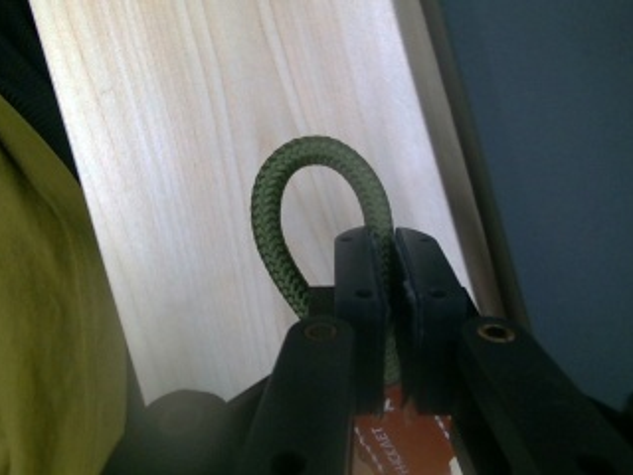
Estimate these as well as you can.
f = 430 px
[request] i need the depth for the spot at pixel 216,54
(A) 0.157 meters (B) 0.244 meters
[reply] (A)
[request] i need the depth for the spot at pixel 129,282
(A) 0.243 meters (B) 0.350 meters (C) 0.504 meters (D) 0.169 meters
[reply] (D)
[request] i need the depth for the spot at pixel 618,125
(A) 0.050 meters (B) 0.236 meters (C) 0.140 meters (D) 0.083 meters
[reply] (C)
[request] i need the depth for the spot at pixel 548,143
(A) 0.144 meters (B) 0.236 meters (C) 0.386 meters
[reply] (A)
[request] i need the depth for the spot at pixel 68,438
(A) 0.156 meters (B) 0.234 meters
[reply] (B)
